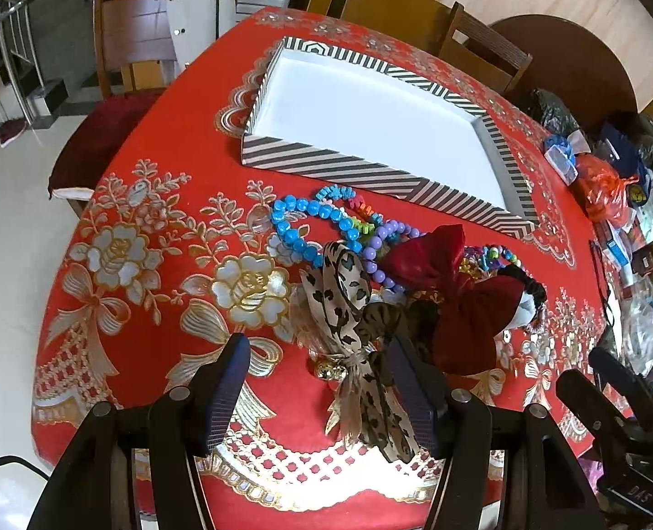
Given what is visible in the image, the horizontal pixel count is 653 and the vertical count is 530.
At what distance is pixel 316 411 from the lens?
0.518ft

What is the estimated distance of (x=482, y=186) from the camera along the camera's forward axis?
0.305 m

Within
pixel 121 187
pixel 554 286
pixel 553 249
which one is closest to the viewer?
pixel 121 187

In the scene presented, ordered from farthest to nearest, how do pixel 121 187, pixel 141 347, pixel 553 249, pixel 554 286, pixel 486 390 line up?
pixel 553 249 → pixel 554 286 → pixel 486 390 → pixel 121 187 → pixel 141 347

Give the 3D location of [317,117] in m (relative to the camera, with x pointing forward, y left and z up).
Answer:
(0.261, 0.008, 0.152)

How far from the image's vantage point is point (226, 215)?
19.2 cm

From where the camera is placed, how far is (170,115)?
0.217 m

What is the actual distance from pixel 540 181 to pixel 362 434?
53.4 centimetres

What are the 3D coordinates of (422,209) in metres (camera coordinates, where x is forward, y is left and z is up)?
(0.250, -0.090, 0.052)

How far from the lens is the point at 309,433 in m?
0.151

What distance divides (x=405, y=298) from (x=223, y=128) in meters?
0.217

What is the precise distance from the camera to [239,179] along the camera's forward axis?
20.8cm

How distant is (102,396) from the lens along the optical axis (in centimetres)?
11.9

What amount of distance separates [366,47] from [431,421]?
565mm

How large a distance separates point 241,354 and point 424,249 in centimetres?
14.2

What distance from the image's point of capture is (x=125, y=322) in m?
0.143

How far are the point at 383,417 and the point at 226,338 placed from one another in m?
0.106

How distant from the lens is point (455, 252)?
0.589 feet

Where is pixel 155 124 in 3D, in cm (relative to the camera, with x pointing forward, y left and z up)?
(20.8, 16.2, 13.6)

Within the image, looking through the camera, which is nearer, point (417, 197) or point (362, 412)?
point (362, 412)

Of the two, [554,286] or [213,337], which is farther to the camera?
[554,286]

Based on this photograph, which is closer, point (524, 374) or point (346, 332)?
point (346, 332)

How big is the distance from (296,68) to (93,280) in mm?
327
